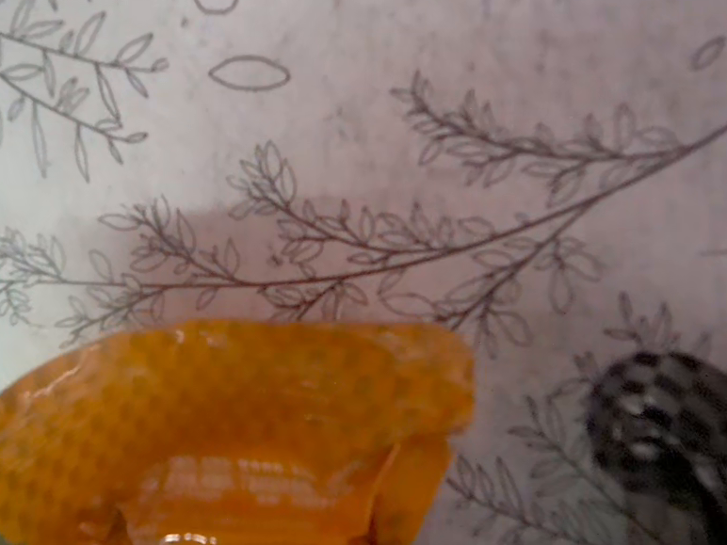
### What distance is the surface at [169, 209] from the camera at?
From the viewpoint of this photo, the surface at [169, 209] is 94 mm away.

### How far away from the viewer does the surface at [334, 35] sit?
The range from the camera to the surface at [334, 35] is 87 mm.

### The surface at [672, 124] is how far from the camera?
From where the picture was taken, the surface at [672, 124] is about 89 mm away.

